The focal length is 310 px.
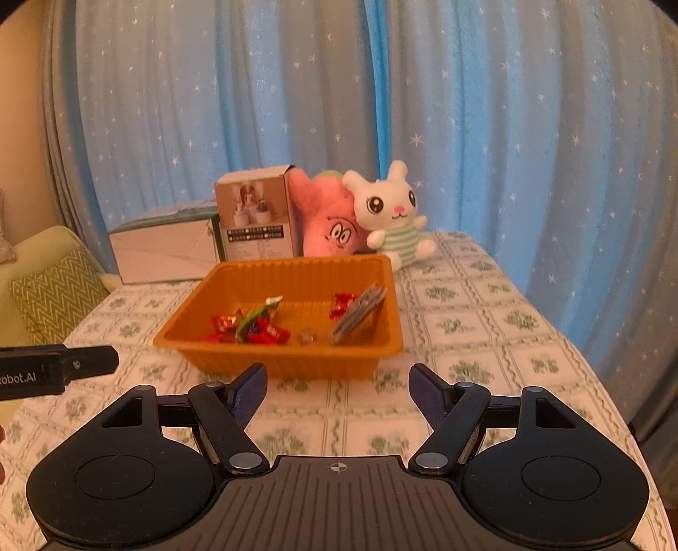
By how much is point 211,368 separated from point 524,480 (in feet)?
1.206

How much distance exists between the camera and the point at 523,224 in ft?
2.345

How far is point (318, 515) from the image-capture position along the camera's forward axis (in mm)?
43

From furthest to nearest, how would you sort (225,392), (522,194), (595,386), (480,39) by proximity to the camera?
(522,194) > (480,39) > (595,386) > (225,392)

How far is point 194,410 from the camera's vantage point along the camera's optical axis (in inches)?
2.99

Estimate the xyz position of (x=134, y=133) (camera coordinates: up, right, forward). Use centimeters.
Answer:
(57.6, -73.6, 86.2)

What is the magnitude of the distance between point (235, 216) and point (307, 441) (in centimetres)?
42.4

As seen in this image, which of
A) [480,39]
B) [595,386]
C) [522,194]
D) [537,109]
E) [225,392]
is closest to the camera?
[225,392]

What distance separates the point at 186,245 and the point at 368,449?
19.44 inches

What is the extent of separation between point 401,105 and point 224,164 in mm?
546

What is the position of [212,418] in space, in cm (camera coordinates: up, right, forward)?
(-3.2, -3.2, 7.2)

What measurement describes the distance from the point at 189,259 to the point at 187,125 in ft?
1.681

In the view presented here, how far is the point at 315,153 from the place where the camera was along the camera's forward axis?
76.2 centimetres

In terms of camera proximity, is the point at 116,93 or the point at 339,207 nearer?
the point at 339,207

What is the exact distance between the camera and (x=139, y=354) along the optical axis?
402 mm

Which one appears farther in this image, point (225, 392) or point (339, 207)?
point (339, 207)

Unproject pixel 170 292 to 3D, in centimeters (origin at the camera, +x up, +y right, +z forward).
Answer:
(0.1, -32.8, 56.0)

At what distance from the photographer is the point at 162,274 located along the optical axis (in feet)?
1.940

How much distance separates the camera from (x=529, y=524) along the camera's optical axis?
0.114ft

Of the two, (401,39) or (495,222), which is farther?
(495,222)

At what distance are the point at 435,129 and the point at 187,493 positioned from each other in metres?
0.736

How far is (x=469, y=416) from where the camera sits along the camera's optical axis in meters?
0.073

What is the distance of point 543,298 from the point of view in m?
0.769
